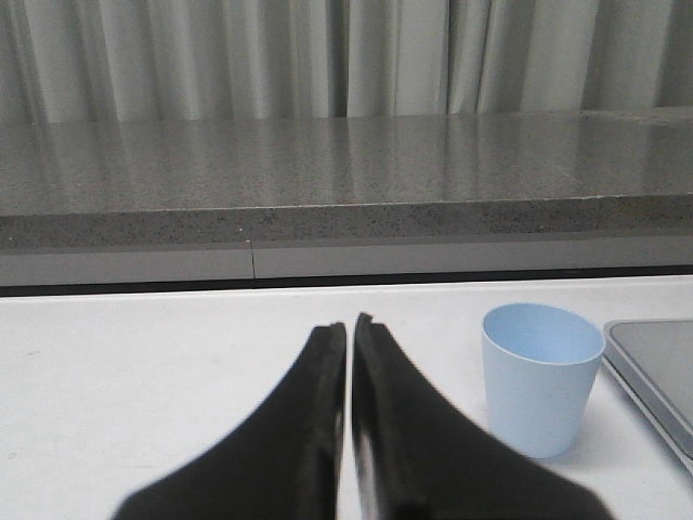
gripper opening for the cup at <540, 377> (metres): 0.07
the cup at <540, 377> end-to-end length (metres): 0.10
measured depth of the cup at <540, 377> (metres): 0.32
